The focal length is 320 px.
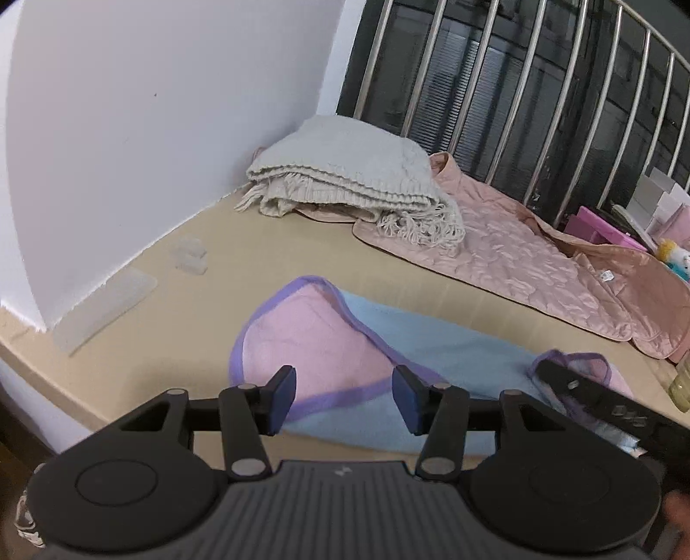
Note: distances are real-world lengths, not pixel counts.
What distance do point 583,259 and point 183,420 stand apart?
0.82 metres

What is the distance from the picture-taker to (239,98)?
1.325 feet

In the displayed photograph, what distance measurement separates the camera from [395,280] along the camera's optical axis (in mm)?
371

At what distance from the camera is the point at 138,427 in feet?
0.23

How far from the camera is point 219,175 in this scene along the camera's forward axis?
43.8 centimetres

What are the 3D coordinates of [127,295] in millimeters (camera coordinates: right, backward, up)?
(-192, -241, -11)

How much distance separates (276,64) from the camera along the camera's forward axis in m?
0.48

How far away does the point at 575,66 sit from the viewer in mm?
628

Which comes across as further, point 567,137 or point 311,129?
point 567,137

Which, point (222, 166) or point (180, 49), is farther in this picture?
point (222, 166)

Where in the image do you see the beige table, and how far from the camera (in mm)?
[141, 345], 204 mm

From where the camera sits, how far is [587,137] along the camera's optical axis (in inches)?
27.01

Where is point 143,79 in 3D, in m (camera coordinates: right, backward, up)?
(-0.181, -0.211, 0.185)

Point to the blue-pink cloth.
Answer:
[432,358]

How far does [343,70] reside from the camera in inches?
31.42

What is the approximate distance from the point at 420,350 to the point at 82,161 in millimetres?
327

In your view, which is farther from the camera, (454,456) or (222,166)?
(222,166)

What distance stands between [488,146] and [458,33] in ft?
1.11

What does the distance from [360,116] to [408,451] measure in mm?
812
